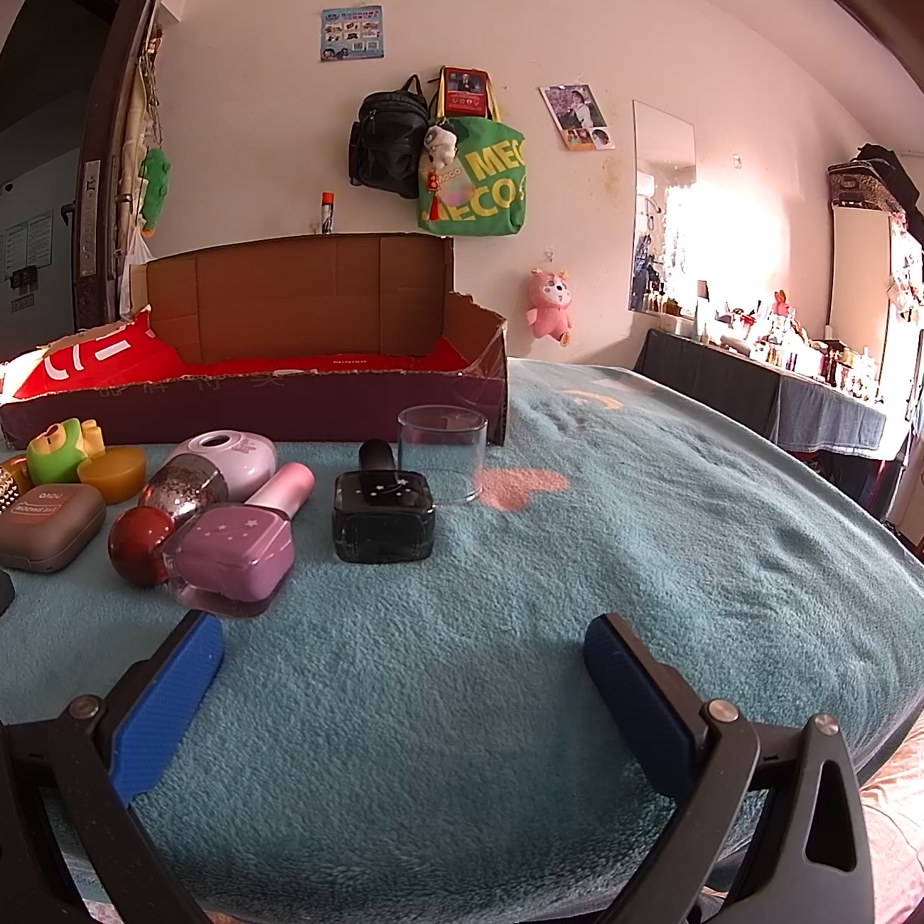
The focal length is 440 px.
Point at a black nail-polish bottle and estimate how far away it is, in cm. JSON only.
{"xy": [384, 508], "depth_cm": 13.8}
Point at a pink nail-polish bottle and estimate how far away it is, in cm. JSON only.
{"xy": [230, 559], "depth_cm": 11.4}
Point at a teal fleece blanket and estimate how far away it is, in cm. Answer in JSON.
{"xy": [404, 742], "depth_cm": 8.3}
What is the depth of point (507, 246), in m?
1.193
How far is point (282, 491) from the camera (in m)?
0.158
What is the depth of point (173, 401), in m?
0.214
